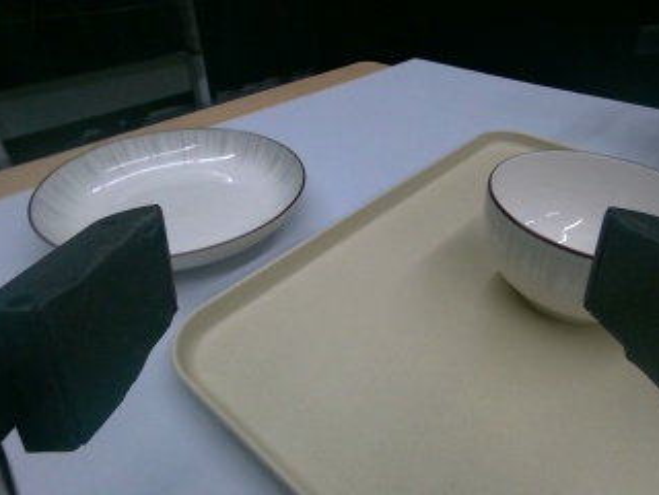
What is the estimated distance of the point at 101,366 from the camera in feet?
0.211

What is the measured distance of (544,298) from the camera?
0.702ft

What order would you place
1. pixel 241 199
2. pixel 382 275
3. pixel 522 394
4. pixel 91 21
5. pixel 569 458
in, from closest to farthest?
pixel 569 458 < pixel 522 394 < pixel 382 275 < pixel 241 199 < pixel 91 21

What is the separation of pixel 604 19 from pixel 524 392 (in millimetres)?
853

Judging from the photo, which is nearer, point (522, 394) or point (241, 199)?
point (522, 394)

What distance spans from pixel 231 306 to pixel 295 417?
0.078 meters

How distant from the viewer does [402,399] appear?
20.6 cm

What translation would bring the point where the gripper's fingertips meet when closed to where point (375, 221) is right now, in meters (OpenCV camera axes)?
(0.024, -0.014, 0.216)

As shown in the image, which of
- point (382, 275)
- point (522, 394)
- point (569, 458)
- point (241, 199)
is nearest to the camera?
point (569, 458)

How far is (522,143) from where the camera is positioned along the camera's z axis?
42.4cm

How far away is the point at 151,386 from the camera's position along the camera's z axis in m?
0.217

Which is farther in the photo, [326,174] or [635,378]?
[326,174]

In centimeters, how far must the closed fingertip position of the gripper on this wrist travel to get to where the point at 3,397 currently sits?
7.5

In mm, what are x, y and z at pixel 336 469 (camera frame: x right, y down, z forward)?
(3, 89, 180)

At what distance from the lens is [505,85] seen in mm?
588

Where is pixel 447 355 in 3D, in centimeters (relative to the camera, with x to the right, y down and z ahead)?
(6.1, 5.5, 22.6)

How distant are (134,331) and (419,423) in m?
0.156

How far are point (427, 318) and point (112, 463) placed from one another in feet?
0.535

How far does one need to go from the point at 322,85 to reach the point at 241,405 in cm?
54.0

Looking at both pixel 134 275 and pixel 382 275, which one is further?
pixel 382 275

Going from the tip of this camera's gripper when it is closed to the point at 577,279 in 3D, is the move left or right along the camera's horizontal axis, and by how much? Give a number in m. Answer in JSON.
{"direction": "right", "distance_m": 0.100}

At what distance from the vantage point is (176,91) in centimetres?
185.8

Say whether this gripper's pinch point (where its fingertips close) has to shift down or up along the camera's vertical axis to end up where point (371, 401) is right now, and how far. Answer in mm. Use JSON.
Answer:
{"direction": "down", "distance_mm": 75}

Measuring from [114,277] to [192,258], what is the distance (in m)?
0.197

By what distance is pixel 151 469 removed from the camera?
18.5cm

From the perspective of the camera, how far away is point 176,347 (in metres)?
0.218

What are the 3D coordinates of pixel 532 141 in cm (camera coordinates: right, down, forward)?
(19.4, -10.2, 41.8)
